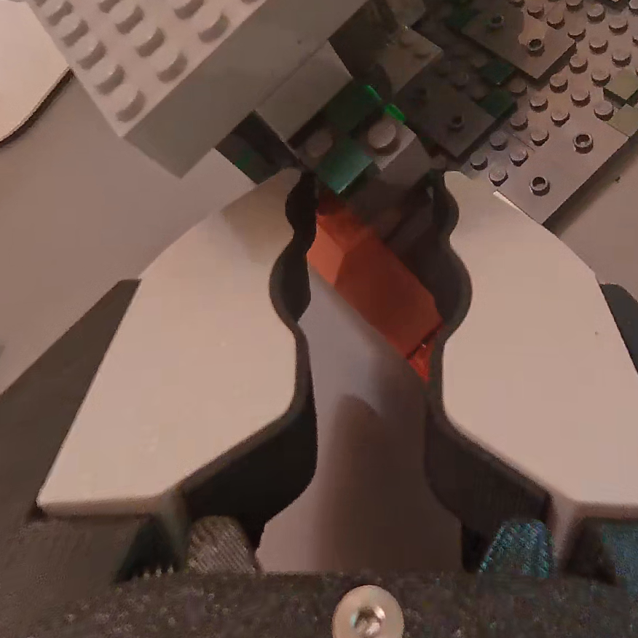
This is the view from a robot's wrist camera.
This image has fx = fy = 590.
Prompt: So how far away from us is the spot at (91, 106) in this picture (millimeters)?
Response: ~247 mm.

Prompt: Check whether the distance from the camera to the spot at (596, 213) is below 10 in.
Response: Yes.

